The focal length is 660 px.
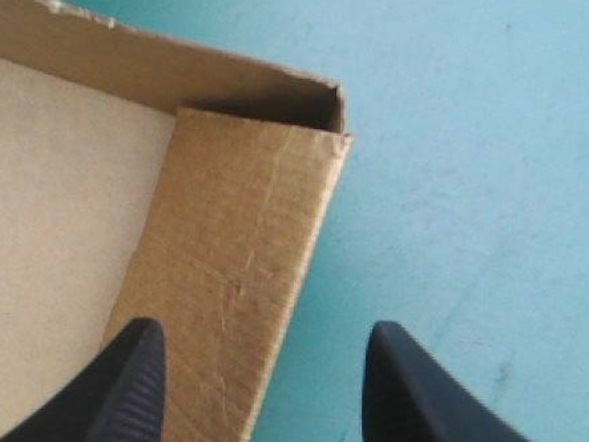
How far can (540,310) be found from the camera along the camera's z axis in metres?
0.283

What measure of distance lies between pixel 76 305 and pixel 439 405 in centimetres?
21.5

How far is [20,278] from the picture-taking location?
274 millimetres

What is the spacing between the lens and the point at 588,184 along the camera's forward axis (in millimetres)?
282

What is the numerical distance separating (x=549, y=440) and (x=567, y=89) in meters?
0.145

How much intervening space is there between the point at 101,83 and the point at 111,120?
2.2cm

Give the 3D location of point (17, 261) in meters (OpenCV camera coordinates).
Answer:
(-0.117, 0.017, 0.274)

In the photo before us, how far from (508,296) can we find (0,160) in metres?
0.221

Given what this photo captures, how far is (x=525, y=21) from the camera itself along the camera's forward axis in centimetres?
28.0

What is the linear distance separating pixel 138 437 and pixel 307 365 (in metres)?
0.187

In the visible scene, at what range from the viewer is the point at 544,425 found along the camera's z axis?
11.19 inches

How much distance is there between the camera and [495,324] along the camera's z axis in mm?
284

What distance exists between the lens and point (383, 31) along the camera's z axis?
280 millimetres

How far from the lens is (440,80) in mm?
281

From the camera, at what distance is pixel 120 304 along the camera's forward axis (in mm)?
269

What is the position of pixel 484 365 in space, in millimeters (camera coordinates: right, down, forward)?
(79, 60, 284)

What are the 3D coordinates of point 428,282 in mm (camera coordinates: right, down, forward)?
(56, 26, 283)

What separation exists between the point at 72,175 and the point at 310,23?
12.0 cm
